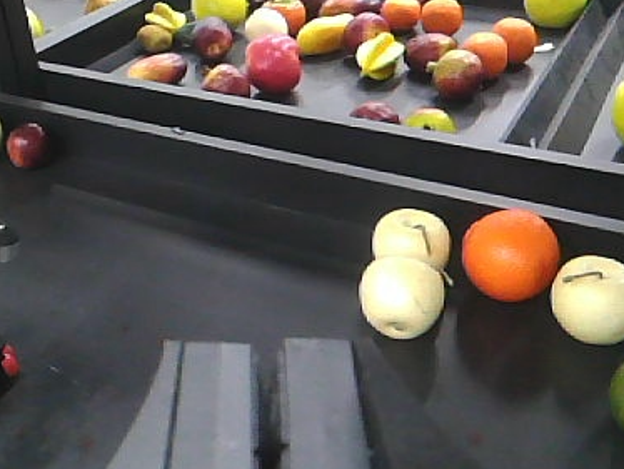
Operator: Is the separation between the spot at <214, 79> and the camera under 2 metres?
Robot: yes
Operator: Is the separation between the spot at <105, 89> and the camera under 2 metres?
Robot: yes
Operator: Is the separation between the spot at <179, 267> and the camera under 0.49 metres?
Robot: no
Operator: Is the separation between the spot at <42, 379> and the camera under 2 metres?
Robot: yes
Operator: Is the separation between the spot at <506, 60> and the camera under 2.7 metres?
Robot: yes
